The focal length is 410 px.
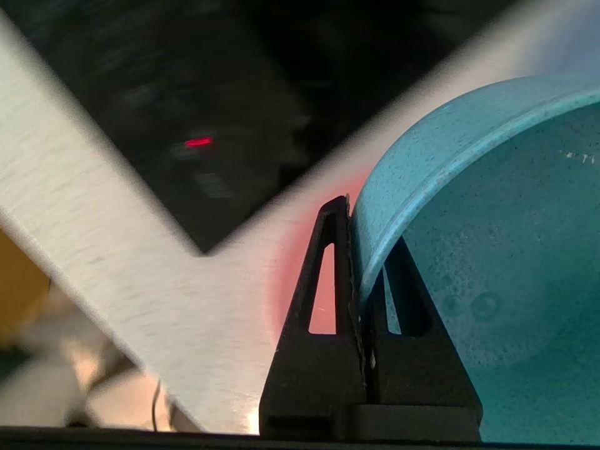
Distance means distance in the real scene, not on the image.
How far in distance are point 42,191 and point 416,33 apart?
295 millimetres

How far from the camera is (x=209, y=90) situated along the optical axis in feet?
0.948

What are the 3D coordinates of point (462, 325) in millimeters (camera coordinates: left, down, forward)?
(-74, 46, 182)

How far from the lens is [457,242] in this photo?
0.171m

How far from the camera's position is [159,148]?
29.9 cm

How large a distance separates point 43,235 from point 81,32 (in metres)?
0.150

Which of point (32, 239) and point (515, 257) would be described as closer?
point (515, 257)

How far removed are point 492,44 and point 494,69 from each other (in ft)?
0.056

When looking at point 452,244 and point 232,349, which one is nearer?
point 452,244

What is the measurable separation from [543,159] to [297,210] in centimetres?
17.9

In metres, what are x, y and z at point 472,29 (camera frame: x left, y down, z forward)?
(-0.119, -0.135, 0.278)

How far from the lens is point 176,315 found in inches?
12.84

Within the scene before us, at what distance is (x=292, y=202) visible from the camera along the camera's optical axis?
0.304 metres

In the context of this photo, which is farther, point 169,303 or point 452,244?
point 169,303

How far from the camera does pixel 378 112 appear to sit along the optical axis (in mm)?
288

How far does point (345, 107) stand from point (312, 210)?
3.05 inches

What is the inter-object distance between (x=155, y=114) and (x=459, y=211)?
0.225 metres

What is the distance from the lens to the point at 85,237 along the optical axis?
0.313 m

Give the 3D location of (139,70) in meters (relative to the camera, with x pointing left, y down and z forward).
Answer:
(0.113, -0.108, 0.289)

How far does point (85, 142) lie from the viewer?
30.8cm

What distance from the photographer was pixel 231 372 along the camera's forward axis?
0.338 meters
